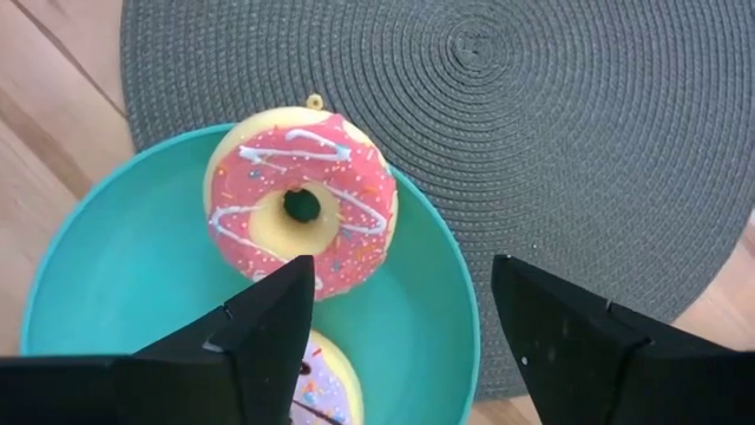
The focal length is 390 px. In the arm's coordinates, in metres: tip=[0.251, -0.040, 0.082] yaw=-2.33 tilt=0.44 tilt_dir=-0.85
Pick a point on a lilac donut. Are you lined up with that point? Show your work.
Lilac donut: at (325, 378)
Spot straight below the gripper: (390, 261)
Error right in the picture ≈ -0.030 m
Error up in the picture ≈ -0.048 m
Picture right, in the arm's axes = (cos(yaw), sin(yaw)) = (cos(-2.33), sin(-2.33)) = (-0.688, -0.725)
Picture up, in the arm's axes = (-sin(yaw), cos(yaw)) = (0.725, -0.688)
Move = error right × picture right + error up × picture up = -0.030 × (-0.688, -0.725) + (-0.048) × (0.725, -0.688) = (-0.014, 0.055) m
Target = tip + move = (0.251, -0.040) + (-0.014, 0.055) = (0.237, 0.015) m
Distance to move = √((-0.014)² + 0.055²) = 0.057 m
Lined up (within 0.02 m)? 0.057 ≥ 0.02, so no
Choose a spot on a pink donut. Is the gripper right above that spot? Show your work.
Pink donut: at (300, 202)
Spot straight below the gripper: (390, 261)
Error right in the picture ≈ -0.042 m
Error up in the picture ≈ 0.028 m
Picture right, in the arm's axes = (cos(yaw), sin(yaw)) = (cos(-2.33), sin(-2.33)) = (-0.688, -0.725)
Picture up, in the arm's axes = (-sin(yaw), cos(yaw)) = (0.725, -0.688)
Move = error right × picture right + error up × picture up = -0.042 × (-0.688, -0.725) + 0.028 × (0.725, -0.688) = (0.049, 0.011) m
Target = tip + move = (0.251, -0.040) + (0.049, 0.011) = (0.300, -0.029) m
Distance to move = √(0.049² + 0.011²) = 0.050 m
Lined up (within 0.02 m)? 0.050 ≥ 0.02, so no
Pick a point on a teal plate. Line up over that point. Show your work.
Teal plate: at (96, 294)
Spot straight below the gripper: (390, 261)
Error right in the picture ≈ -0.140 m
Error up in the picture ≈ -0.015 m
Picture right, in the arm's axes = (cos(yaw), sin(yaw)) = (cos(-2.33), sin(-2.33)) = (-0.688, -0.725)
Picture up, in the arm's axes = (-sin(yaw), cos(yaw)) = (0.725, -0.688)
Move = error right × picture right + error up × picture up = -0.140 × (-0.688, -0.725) + (-0.015) × (0.725, -0.688) = (0.085, 0.112) m
Target = tip + move = (0.251, -0.040) + (0.085, 0.112) = (0.336, 0.072) m
Distance to move = √(0.085² + 0.112²) = 0.141 m
Lined up to begin with (within 0.02 m)? 0.141 ≥ 0.02, so no
